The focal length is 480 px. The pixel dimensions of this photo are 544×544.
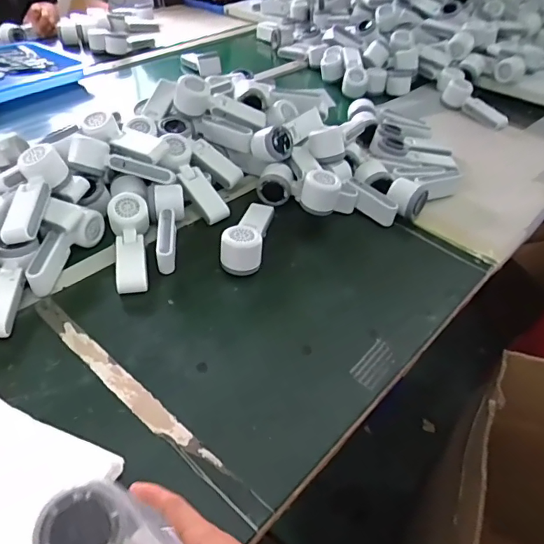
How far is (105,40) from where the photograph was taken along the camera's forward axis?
1360mm

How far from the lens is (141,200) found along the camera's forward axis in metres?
0.706

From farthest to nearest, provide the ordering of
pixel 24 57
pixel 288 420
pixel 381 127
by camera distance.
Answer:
pixel 24 57, pixel 381 127, pixel 288 420

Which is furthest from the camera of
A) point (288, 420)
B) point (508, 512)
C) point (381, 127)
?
point (508, 512)

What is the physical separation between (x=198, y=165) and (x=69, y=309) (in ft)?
1.111

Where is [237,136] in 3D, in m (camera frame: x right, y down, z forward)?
(-0.061, -0.237, 0.839)

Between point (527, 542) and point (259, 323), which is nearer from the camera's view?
point (259, 323)

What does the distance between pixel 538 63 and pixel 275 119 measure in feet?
2.579

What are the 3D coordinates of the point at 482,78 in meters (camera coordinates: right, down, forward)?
(0.526, -0.484, 1.220)

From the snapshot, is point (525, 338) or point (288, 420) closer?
point (288, 420)

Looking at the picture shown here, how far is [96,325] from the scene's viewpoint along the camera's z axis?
60.6cm

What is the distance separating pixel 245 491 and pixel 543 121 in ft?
3.588

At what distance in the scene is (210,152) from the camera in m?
0.822

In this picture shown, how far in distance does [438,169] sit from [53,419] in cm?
77.5

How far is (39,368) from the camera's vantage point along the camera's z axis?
21.45 inches

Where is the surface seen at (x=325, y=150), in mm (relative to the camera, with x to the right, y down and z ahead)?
(93, -212, 838)

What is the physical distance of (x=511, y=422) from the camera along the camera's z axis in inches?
37.19

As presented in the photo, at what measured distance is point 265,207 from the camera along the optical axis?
31.13 inches

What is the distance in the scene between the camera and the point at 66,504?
305 millimetres

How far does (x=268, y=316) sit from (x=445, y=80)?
2.812 ft

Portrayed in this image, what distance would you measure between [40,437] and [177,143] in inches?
19.79

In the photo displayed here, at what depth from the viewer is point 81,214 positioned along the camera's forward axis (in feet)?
2.223

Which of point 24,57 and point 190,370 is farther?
point 24,57
